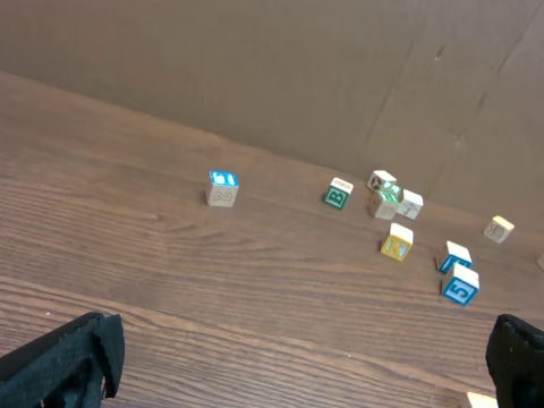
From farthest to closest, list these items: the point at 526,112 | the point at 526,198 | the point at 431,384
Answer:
the point at 526,198
the point at 526,112
the point at 431,384

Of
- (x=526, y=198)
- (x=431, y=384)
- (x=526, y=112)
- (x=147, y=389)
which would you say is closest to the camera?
(x=147, y=389)

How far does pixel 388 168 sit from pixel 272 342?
42.8 cm

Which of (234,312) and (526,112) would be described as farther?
(526,112)

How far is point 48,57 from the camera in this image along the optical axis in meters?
0.59

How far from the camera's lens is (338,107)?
1.917 ft

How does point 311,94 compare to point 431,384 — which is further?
point 311,94

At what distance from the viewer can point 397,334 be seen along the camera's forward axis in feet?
1.11

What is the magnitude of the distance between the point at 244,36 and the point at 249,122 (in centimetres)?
13.1

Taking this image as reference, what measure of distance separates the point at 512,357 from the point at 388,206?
45.3 centimetres

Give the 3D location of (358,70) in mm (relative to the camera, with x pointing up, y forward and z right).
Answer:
(203, 553, 133)

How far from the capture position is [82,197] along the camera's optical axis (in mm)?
379

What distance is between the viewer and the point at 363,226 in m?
0.49

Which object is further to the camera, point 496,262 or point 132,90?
point 132,90

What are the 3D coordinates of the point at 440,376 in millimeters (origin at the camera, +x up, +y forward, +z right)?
(-151, 311, 147)

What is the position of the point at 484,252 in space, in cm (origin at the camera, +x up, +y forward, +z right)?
(-7.2, 53.1, 31.8)

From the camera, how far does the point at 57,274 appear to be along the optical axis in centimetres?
29.3

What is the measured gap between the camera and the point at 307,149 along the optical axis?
625 millimetres

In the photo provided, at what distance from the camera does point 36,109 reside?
1.664ft

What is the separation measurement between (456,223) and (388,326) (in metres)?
0.32

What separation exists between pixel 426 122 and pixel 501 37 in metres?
0.15

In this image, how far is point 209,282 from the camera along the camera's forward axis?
1.082 feet

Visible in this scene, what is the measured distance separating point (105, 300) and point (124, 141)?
27.7cm
